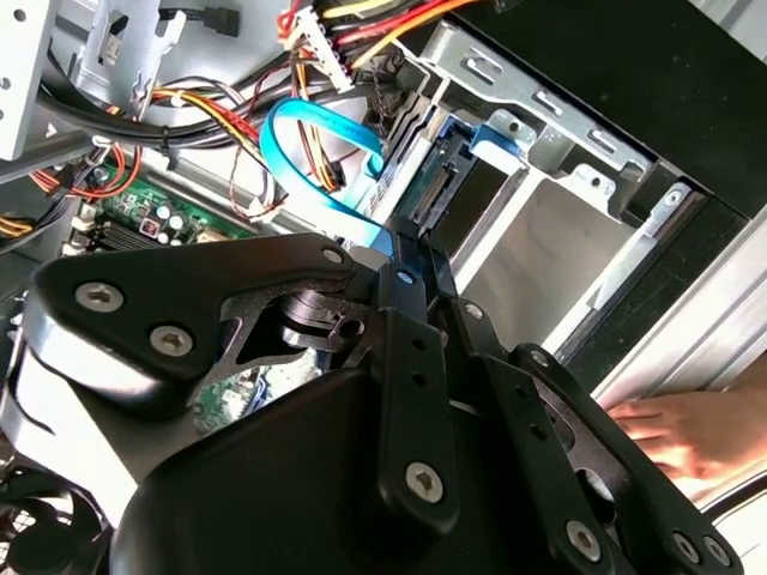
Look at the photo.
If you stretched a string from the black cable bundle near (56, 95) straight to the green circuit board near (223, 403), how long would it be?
Straight line: 247 mm.
